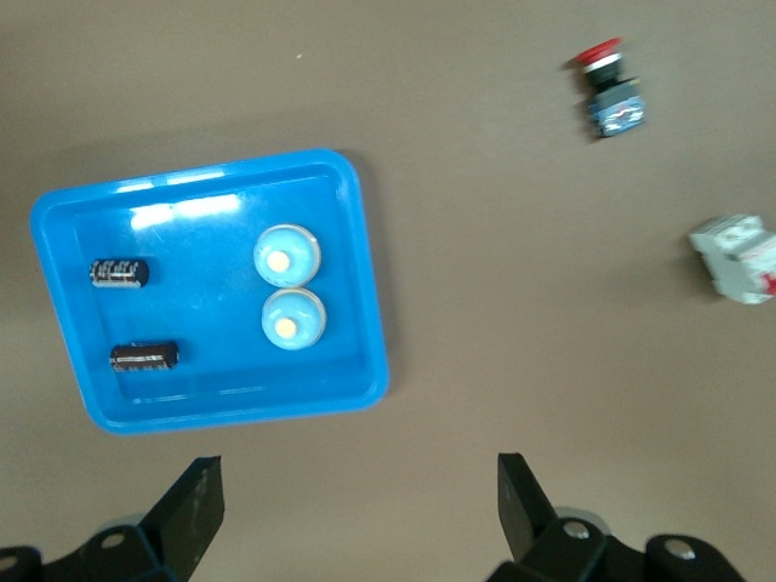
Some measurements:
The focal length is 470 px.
Which direction along each gripper axis, and how far, to get the fingertips on the white circuit breaker? -> 32.2 cm right, then 7.4 cm up, then 26.0 cm forward
